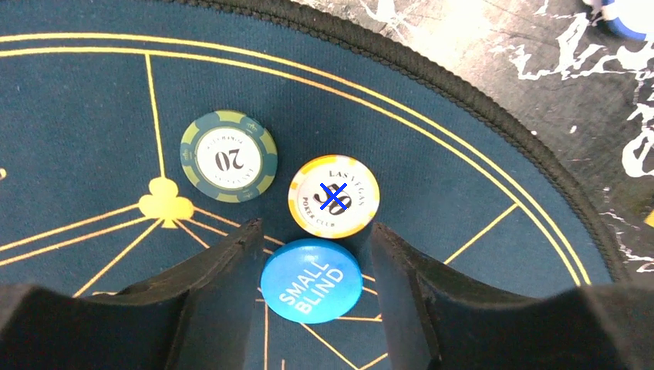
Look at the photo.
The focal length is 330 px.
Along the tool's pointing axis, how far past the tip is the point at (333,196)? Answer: 0.9 centimetres forward.
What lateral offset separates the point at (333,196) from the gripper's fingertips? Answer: Probably 0.8 centimetres right.
